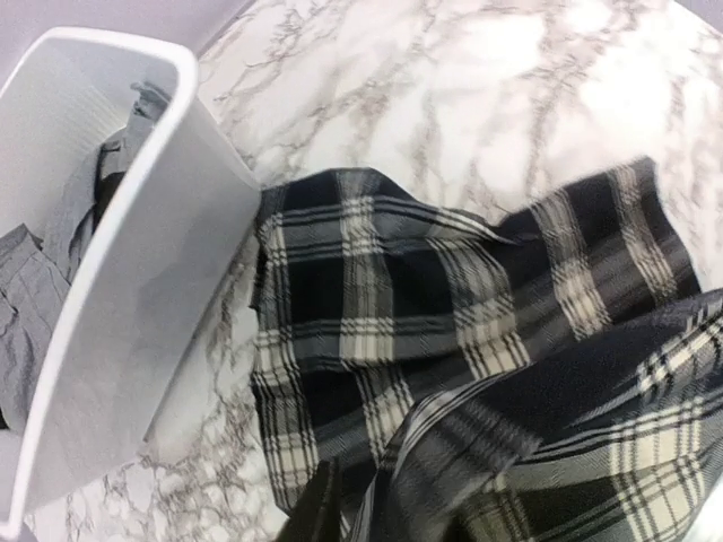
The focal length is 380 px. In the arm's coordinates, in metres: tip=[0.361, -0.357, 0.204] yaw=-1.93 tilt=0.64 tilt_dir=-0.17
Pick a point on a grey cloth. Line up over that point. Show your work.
Grey cloth: pixel (45, 283)
Where the gripper would land: (407, 400)
Gap right in the picture ≈ -0.324 m
Gap up in the picture ≈ 0.087 m
Picture right, in the arm's axes = (cos(yaw), sin(yaw)) = (cos(-1.93), sin(-1.93)) = (-0.352, -0.936)
Picture up, in the arm's axes = (-sin(yaw), cos(yaw)) = (0.936, -0.352)
Move = gap right × picture right + gap up × picture up = -0.324 × (-0.352, -0.936) + 0.087 × (0.936, -0.352) = (0.195, 0.273) m
Target = tip + move = (0.361, -0.357) + (0.195, 0.273) = (0.556, -0.084) m
Distance to move = √(0.195² + 0.273²) = 0.335 m
Lined up to begin with (within 0.02 m)? 0.335 ≥ 0.02, so no
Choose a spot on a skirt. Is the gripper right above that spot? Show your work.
Skirt: pixel (452, 328)
Where the gripper would land: (407, 400)
Gap right in the picture ≈ 0.032 m
Gap up in the picture ≈ 0.048 m
Picture right, in the arm's axes = (cos(yaw), sin(yaw)) = (cos(-1.93), sin(-1.93)) = (-0.352, -0.936)
Picture up, in the arm's axes = (-sin(yaw), cos(yaw)) = (0.936, -0.352)
Move = gap right × picture right + gap up × picture up = 0.032 × (-0.352, -0.936) + 0.048 × (0.936, -0.352) = (0.034, -0.047) m
Target = tip + move = (0.361, -0.357) + (0.034, -0.047) = (0.395, -0.404) m
Distance to move = √(0.034² + (-0.047)²) = 0.058 m
Lined up (within 0.02 m)? 0.058 ≥ 0.02, so no
